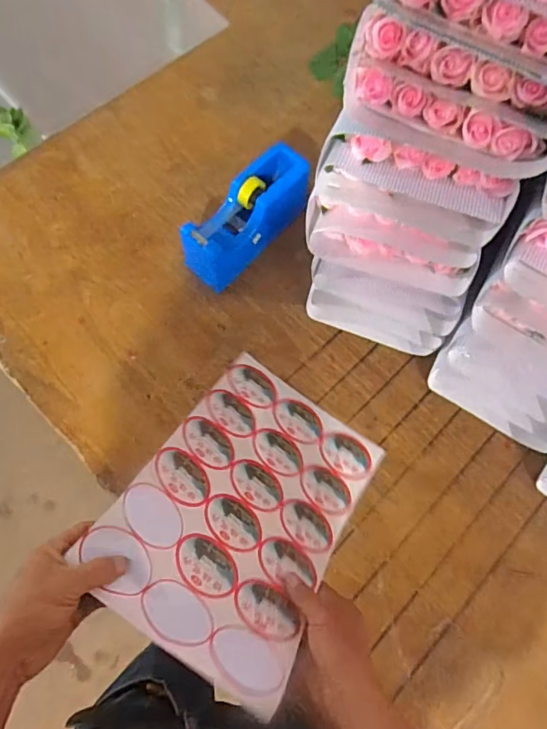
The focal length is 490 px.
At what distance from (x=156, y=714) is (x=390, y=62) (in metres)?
0.634

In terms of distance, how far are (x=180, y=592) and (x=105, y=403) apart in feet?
0.898

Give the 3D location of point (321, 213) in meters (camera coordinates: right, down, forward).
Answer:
(0.052, -0.165, 0.536)

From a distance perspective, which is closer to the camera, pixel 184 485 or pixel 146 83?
pixel 184 485

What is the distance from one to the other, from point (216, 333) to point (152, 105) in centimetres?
39.6

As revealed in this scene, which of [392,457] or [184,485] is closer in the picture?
[184,485]

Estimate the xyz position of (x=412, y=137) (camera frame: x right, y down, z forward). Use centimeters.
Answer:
(12.6, -20.6, 44.3)

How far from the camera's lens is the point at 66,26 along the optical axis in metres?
0.848

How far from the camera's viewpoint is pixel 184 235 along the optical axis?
0.620 meters

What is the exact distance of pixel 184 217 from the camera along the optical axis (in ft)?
2.362

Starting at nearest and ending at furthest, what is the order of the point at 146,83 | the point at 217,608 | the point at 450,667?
the point at 217,608
the point at 450,667
the point at 146,83

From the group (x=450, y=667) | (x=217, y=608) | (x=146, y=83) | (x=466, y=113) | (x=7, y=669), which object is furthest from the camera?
(x=146, y=83)

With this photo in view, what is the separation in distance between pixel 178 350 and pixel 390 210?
32.7cm

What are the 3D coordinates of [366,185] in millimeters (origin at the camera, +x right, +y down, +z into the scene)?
(93, -179, 488)

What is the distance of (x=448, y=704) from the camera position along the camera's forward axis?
1.782 ft

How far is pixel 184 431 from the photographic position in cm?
54.1

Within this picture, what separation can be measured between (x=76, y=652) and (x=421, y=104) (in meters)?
1.287

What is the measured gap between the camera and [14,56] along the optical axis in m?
0.804

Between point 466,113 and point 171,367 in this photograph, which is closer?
point 466,113

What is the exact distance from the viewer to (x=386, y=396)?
65.5 cm

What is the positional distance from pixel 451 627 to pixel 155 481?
1.268ft

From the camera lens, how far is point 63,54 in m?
0.849

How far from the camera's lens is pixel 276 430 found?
60.8 centimetres
